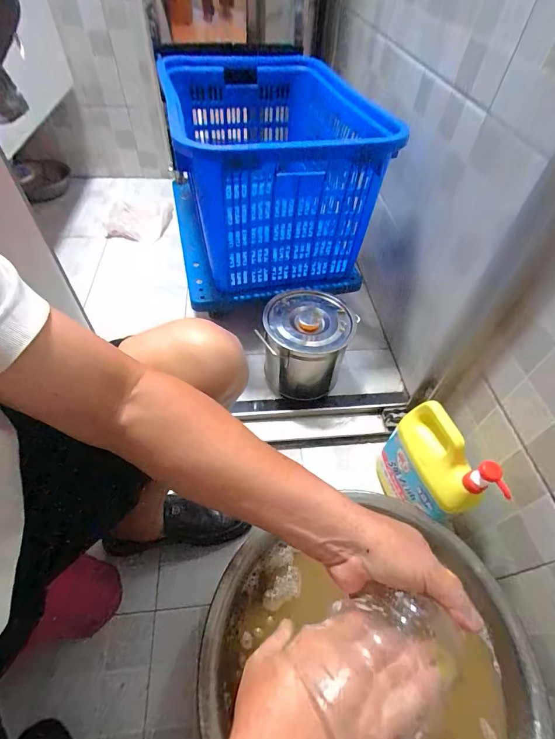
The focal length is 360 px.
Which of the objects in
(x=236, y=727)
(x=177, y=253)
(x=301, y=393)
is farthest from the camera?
(x=177, y=253)

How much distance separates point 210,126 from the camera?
1.057 m

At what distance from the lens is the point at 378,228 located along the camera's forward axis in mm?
1052

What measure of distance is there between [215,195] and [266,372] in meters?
0.415

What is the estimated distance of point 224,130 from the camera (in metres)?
1.071

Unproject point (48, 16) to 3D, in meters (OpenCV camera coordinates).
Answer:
(-0.731, -1.125, 1.135)

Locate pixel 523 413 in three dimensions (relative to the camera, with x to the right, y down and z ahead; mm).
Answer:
(375, 67, 544)

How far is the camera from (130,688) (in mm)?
580

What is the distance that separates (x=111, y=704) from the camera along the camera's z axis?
56.6 centimetres

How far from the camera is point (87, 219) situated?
148.8 cm

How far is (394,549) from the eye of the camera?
298 mm

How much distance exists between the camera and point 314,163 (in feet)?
2.225

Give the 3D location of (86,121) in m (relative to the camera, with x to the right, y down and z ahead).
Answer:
(-0.721, -0.934, 1.342)

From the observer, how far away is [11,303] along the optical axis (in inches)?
9.37

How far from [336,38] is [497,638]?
5.919 feet

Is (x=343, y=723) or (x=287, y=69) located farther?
(x=287, y=69)

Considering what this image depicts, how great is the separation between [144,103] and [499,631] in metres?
1.721

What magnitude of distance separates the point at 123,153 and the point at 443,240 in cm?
125.3

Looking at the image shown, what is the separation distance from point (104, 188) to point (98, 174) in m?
0.080

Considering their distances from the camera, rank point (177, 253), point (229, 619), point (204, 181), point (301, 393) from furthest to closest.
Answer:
point (177, 253), point (301, 393), point (204, 181), point (229, 619)

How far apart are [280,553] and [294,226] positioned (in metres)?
0.673

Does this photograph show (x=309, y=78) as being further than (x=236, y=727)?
Yes

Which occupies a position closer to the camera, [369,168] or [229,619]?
[229,619]
